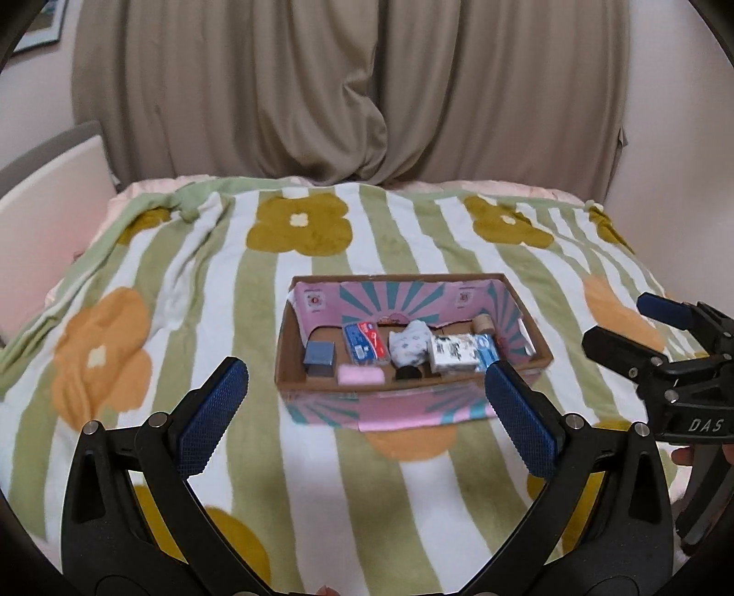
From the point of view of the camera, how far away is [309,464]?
0.277 metres

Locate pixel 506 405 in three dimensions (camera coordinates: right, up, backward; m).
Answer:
(0.051, -0.045, -0.089)

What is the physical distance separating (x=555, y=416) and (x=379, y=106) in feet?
2.915

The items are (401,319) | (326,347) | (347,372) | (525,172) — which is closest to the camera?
(347,372)

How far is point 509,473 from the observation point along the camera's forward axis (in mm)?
269

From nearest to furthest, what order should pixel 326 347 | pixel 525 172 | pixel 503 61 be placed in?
1. pixel 326 347
2. pixel 503 61
3. pixel 525 172

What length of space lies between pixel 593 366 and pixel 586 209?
0.754 m

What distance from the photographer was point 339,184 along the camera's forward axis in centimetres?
75.7

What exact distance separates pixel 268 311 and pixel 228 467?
0.826 ft

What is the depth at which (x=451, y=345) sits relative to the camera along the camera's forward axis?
347 mm

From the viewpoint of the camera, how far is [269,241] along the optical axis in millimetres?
579

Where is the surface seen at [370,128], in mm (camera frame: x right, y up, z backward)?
(9, 450, -739)

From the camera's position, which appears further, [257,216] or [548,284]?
[257,216]

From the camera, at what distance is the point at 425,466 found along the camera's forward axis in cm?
28.6

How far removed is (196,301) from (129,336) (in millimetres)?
148

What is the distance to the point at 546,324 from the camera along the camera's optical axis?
1.443 ft

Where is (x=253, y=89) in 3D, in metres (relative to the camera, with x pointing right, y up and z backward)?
(-0.349, 0.589, -0.663)

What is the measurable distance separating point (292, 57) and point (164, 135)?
1.655 feet

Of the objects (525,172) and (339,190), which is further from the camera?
(525,172)

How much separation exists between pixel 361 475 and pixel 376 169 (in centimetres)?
80.9

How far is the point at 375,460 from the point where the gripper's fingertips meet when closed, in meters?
0.237

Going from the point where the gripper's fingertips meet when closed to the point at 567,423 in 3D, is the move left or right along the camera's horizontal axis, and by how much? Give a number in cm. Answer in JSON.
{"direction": "right", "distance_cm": 6.1}

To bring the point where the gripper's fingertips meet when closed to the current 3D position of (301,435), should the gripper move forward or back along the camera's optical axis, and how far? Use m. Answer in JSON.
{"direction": "forward", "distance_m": 0.171}

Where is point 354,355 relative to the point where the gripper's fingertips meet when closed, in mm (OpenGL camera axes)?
(-18, -61, -237)

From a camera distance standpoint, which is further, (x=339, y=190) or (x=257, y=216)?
(x=339, y=190)

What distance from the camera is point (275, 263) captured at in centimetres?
51.3

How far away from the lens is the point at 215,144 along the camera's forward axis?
73.8 centimetres
